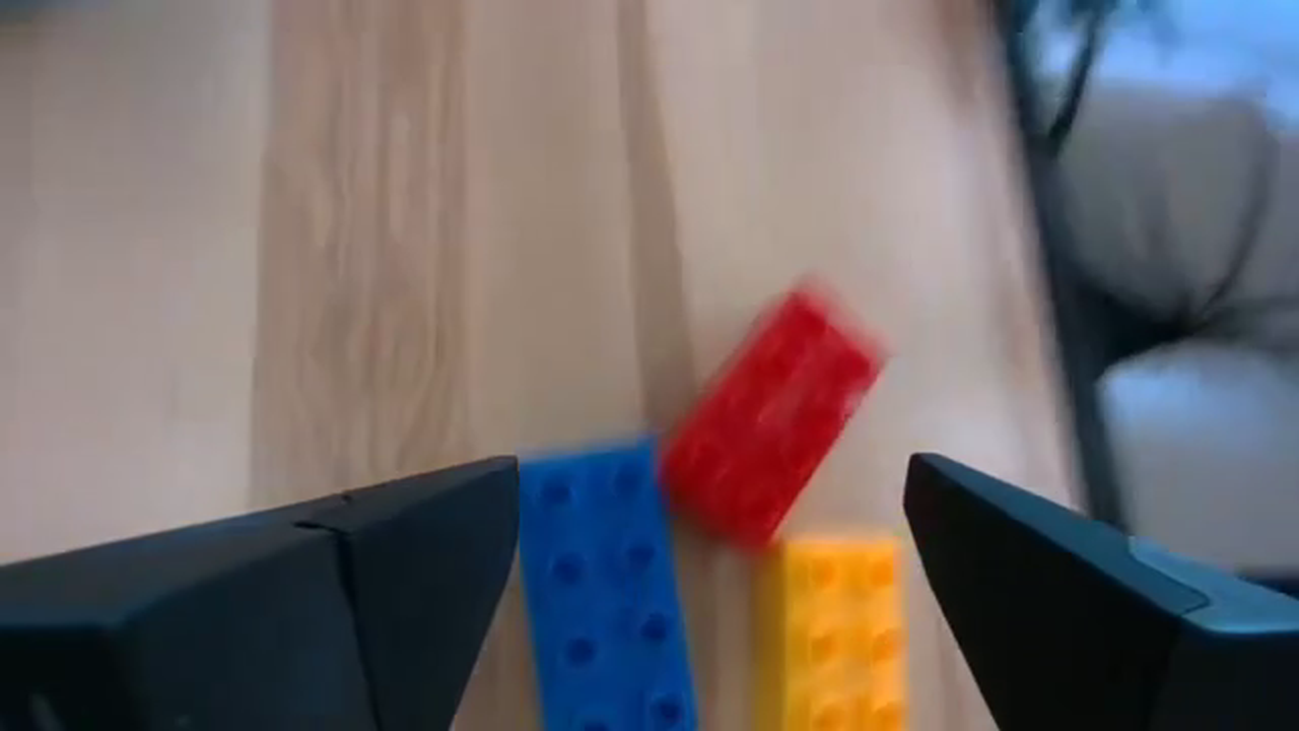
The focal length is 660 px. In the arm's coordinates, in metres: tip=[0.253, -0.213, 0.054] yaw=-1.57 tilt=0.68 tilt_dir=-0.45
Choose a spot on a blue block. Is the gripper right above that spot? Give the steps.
Blue block: at (605, 589)
Spot straight below the gripper: (646, 499)
Offset right in the picture ~ -0.008 m
Offset up in the picture ~ -0.019 m
Picture right, in the arm's axes = (cos(yaw), sin(yaw)) = (cos(-1.57), sin(-1.57)) = (0.001, -1.000)
Picture up, in the arm's axes = (-sin(yaw), cos(yaw)) = (1.000, 0.001)
Move = offset right * picture right + offset up * picture up = -0.008 * (0.001, -1.000) + (-0.019) * (1.000, 0.001) = (-0.019, 0.008) m
Goal = tip + move = (0.253, -0.213) + (-0.019, 0.008) = (0.234, -0.205) m
Distance to move = sqrt((-0.019)**2 + 0.008**2) = 0.021 m
Lined up (within 0.02 m)? 0.021 >= 0.02, so no
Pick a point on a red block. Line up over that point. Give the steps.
Red block: at (772, 415)
Spot straight below the gripper: (646, 499)
Offset right in the picture ~ 0.032 m
Offset up in the picture ~ 0.020 m
Picture right, in the arm's axes = (cos(yaw), sin(yaw)) = (cos(-1.57), sin(-1.57)) = (0.001, -1.000)
Picture up, in the arm's axes = (-sin(yaw), cos(yaw)) = (1.000, 0.001)
Move = offset right * picture right + offset up * picture up = 0.032 * (0.001, -1.000) + 0.020 * (1.000, 0.001) = (0.020, -0.032) m
Goal = tip + move = (0.253, -0.213) + (0.020, -0.032) = (0.273, -0.245) m
Distance to move = sqrt(0.020**2 + (-0.032)**2) = 0.038 m
Already lined up (within 0.02 m)? 0.038 >= 0.02, so no
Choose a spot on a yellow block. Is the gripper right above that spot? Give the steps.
Yellow block: at (833, 630)
Spot straight below the gripper: (646, 499)
Offset right in the picture ~ 0.045 m
Offset up in the picture ~ -0.029 m
Picture right, in the arm's axes = (cos(yaw), sin(yaw)) = (cos(-1.57), sin(-1.57)) = (0.001, -1.000)
Picture up, in the arm's axes = (-sin(yaw), cos(yaw)) = (1.000, 0.001)
Move = offset right * picture right + offset up * picture up = 0.045 * (0.001, -1.000) + (-0.029) * (1.000, 0.001) = (-0.029, -0.045) m
Goal = tip + move = (0.253, -0.213) + (-0.029, -0.045) = (0.224, -0.258) m
Distance to move = sqrt((-0.029)**2 + (-0.045)**2) = 0.054 m
Lined up (within 0.02 m)? 0.054 >= 0.02, so no
